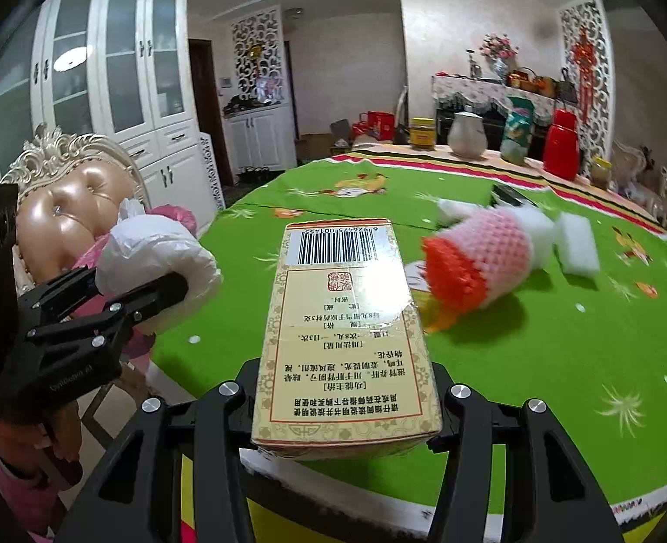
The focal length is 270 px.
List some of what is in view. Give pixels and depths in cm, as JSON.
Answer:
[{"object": "yellow medicine box", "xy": [342, 334], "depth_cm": 8.1}, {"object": "desk", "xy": [533, 356], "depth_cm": 16.3}]

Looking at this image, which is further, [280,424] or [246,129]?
[246,129]

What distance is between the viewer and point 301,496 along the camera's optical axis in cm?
10.8

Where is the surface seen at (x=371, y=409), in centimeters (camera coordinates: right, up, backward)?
(1.0, -3.6, -6.4)

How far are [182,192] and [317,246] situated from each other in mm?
1956

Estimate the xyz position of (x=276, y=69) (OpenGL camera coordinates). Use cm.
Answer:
(-73.6, 254.3, -263.1)

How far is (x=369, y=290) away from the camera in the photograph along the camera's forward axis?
0.304 feet

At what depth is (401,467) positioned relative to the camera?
4.66 inches

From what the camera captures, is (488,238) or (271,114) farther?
(271,114)

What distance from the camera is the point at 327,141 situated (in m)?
3.832

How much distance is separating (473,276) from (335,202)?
296 millimetres

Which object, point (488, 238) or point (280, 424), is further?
point (488, 238)

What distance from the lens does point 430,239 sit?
0.212 m

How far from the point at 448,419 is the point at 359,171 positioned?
1.934ft

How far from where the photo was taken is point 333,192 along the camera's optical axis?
0.477 metres

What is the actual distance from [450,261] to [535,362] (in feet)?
0.364

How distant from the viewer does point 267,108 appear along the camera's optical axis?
108.81 inches

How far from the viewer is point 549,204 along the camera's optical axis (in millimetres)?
412
